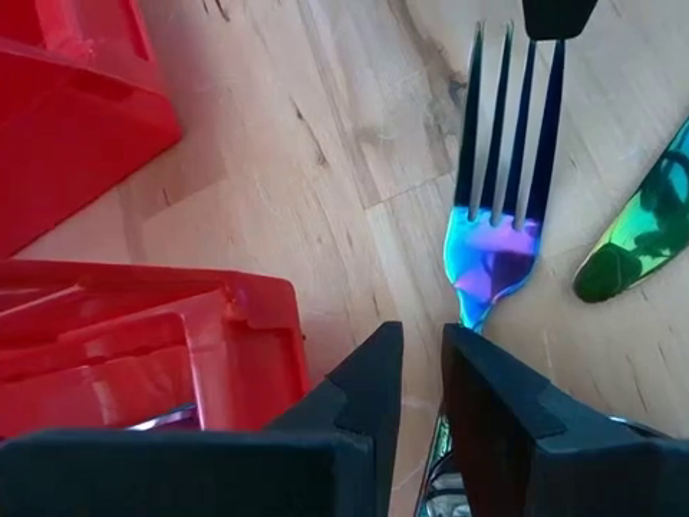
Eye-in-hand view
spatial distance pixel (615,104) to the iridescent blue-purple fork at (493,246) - 1.9 inches.
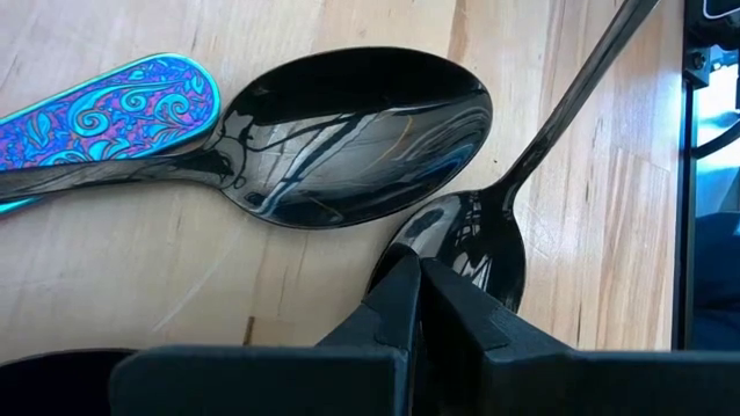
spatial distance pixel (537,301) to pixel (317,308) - 3.7 inches.
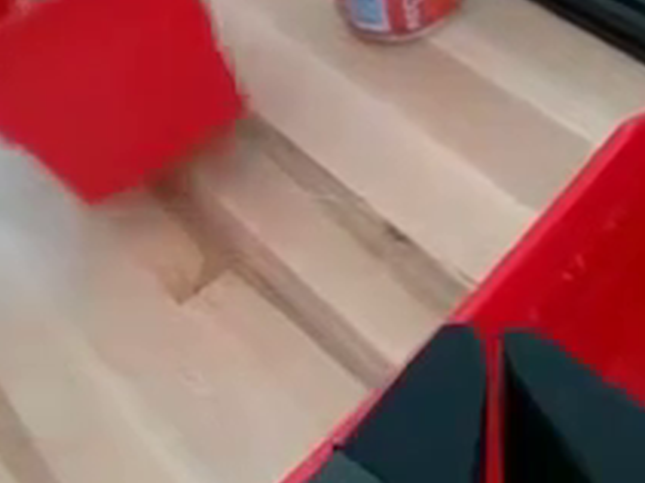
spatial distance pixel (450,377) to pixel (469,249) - 12.4 inches.
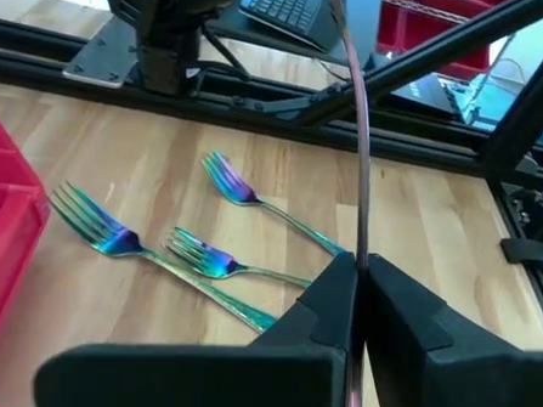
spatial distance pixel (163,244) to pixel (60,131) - 5.8 inches.
